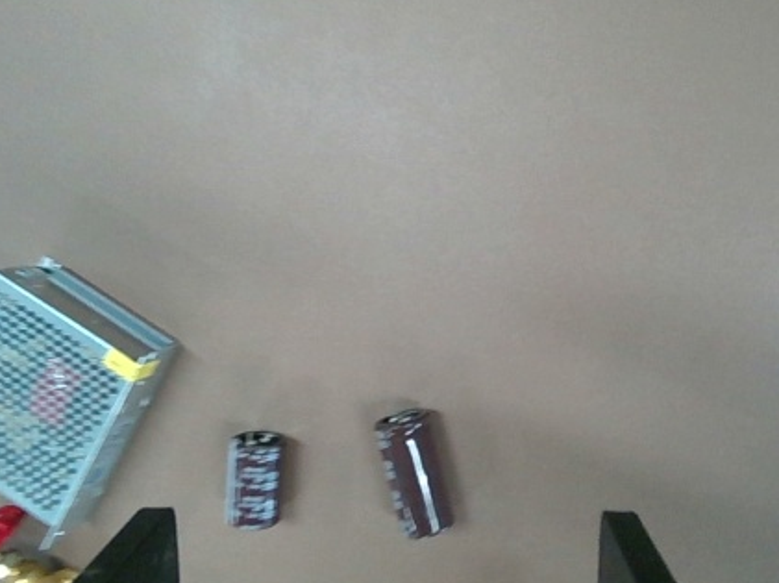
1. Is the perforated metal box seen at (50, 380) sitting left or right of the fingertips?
Left.
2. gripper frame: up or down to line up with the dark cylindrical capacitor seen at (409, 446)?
Down.
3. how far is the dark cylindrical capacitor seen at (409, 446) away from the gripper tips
212 millimeters.
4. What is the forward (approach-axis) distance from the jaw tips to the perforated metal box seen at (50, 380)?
220 millimeters.
